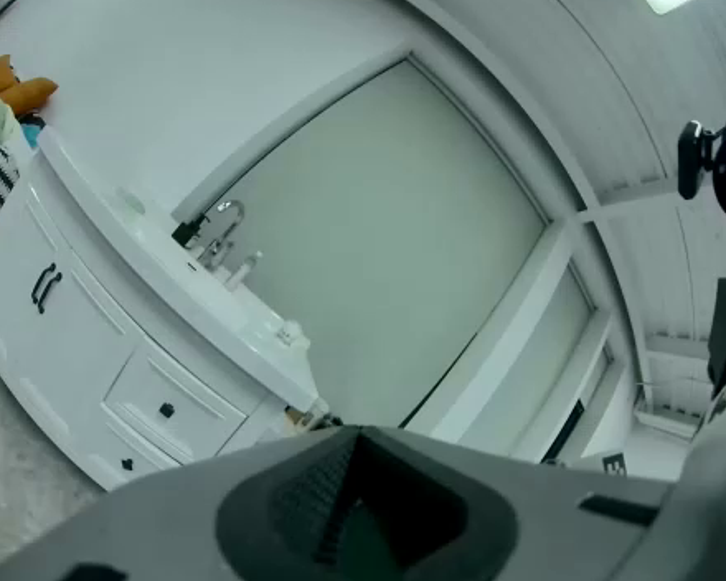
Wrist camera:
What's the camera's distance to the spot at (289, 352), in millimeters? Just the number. 763
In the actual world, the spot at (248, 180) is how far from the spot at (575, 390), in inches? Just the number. 100.4
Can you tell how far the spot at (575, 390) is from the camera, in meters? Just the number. 1.487
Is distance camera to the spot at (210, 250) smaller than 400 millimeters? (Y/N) N.
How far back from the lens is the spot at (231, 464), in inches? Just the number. 2.5
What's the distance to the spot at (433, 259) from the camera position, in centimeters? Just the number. 133.1
